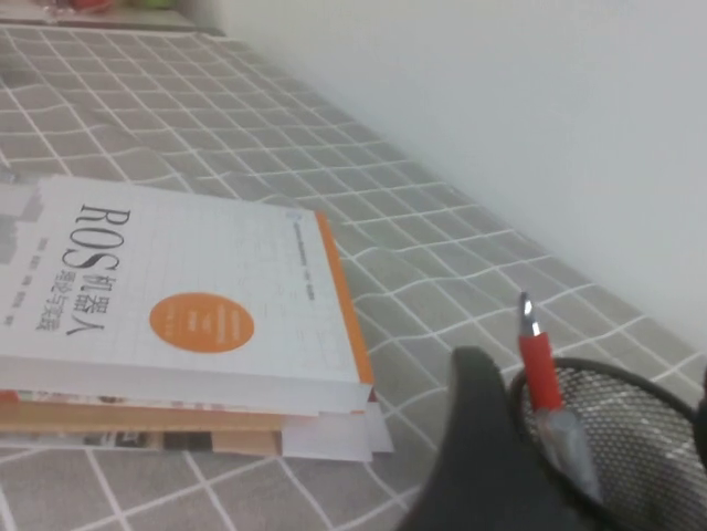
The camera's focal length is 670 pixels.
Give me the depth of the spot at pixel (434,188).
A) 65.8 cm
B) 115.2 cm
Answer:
A
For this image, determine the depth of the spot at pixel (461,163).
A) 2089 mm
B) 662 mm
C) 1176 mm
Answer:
B
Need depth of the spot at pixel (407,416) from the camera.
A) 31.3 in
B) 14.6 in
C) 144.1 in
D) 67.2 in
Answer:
B
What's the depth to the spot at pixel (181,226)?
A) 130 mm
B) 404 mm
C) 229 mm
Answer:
B
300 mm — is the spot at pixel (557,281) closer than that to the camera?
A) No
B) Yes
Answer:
A
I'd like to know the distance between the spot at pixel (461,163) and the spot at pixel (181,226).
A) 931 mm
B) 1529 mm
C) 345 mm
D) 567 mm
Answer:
C
